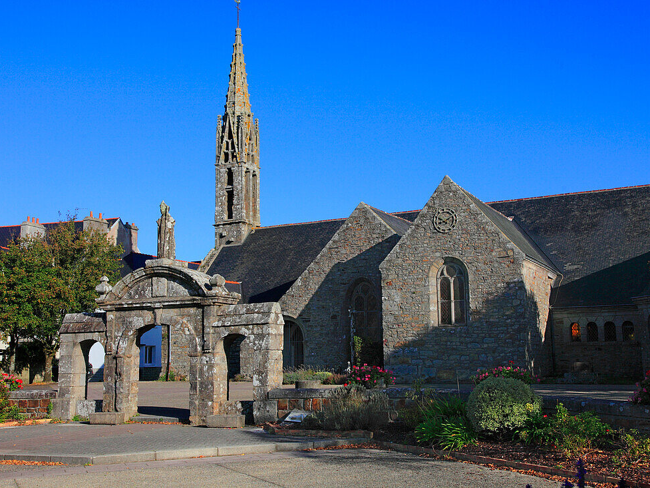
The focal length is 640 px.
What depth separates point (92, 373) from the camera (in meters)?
35.6

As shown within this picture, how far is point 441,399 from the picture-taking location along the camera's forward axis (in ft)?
39.6

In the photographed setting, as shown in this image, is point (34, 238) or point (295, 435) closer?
point (295, 435)

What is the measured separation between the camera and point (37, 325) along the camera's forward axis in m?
28.2

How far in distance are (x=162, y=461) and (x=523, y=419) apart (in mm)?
5728

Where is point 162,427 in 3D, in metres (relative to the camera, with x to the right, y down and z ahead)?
(-3.53, 3.98, 13.88)

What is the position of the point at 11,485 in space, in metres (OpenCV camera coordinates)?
(-4.11, 3.16, 8.40)

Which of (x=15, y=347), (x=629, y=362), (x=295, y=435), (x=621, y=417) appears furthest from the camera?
(x=15, y=347)

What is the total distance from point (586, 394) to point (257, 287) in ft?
64.7

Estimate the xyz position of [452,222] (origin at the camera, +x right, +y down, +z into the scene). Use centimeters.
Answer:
(484, -81, 2427)

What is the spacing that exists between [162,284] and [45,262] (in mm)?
16659

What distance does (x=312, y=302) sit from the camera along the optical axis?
28.6m

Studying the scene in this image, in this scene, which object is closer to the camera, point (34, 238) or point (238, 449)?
point (238, 449)

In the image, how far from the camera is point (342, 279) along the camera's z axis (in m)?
28.2

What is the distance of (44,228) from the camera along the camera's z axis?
127 ft

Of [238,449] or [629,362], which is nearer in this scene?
[238,449]

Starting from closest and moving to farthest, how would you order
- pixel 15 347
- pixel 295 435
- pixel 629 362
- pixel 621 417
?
pixel 621 417
pixel 295 435
pixel 629 362
pixel 15 347

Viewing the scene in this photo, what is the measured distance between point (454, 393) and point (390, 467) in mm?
3368

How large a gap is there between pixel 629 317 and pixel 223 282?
1729 centimetres

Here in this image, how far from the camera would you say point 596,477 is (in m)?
7.87

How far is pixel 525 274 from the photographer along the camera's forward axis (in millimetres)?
23217

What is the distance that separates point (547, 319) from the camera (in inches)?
1001

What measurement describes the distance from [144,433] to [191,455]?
3.09 m
